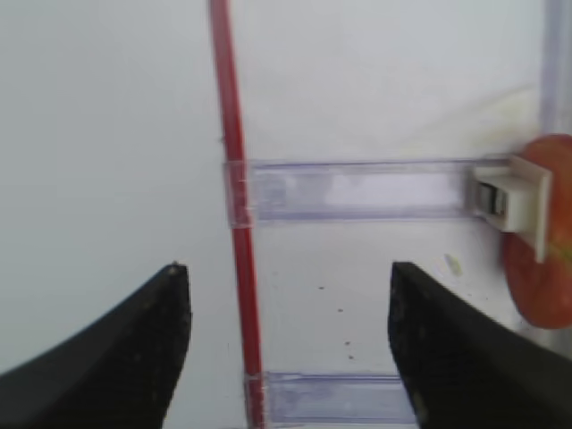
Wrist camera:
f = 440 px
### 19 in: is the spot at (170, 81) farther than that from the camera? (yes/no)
No

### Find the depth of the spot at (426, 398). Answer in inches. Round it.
4

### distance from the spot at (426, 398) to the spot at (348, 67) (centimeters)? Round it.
17

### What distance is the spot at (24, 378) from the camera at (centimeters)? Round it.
7

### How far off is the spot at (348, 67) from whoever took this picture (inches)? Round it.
9

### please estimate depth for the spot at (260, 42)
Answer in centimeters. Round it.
23

